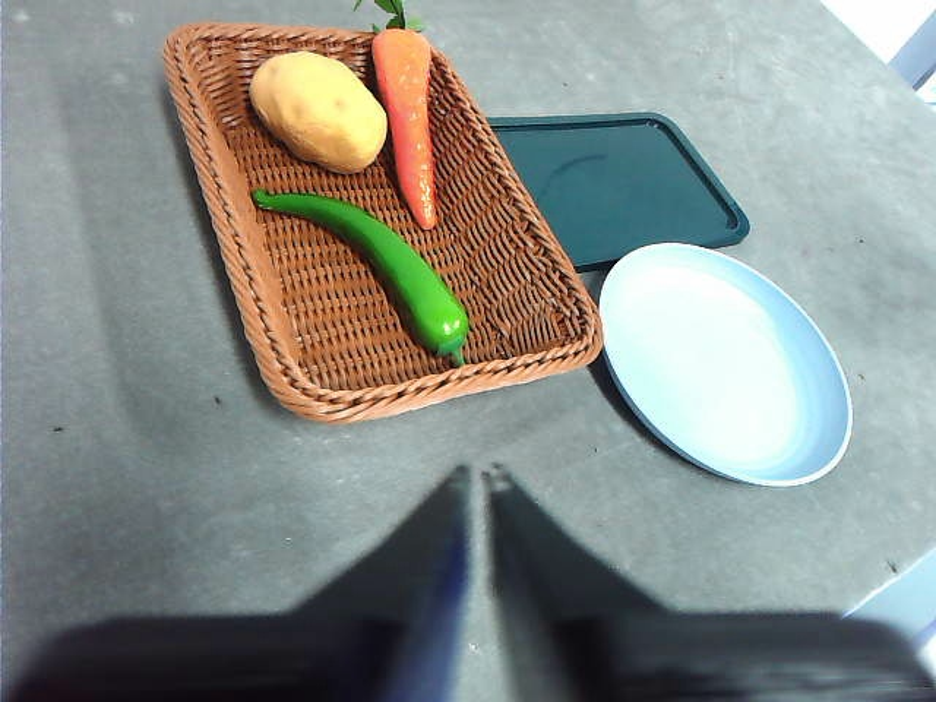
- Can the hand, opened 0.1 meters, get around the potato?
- Yep
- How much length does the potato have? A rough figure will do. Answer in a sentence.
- I make the potato about 0.09 meters.
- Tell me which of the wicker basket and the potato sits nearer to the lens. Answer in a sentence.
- The wicker basket is in front.
